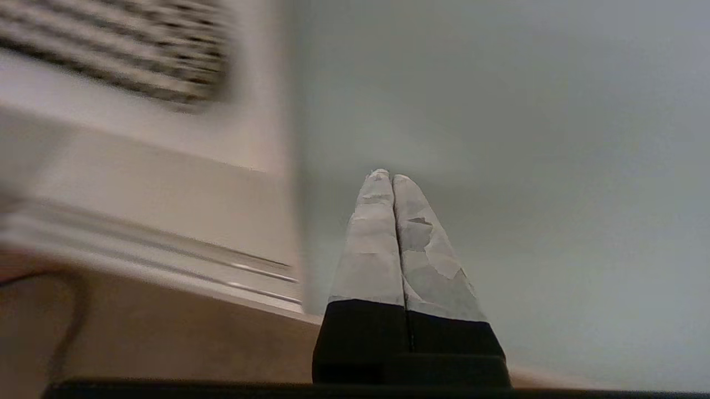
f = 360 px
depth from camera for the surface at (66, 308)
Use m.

Maybe 0.806 m.

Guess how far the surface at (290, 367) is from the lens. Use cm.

Roughly 83.2 cm from the viewpoint.

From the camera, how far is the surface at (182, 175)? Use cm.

It's roughly 61.6 cm from the lens.

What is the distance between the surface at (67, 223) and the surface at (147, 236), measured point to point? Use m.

roughly 0.163 m

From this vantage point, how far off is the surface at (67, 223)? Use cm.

65.0 cm or so.

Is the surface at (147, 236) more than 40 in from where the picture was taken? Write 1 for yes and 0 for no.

0

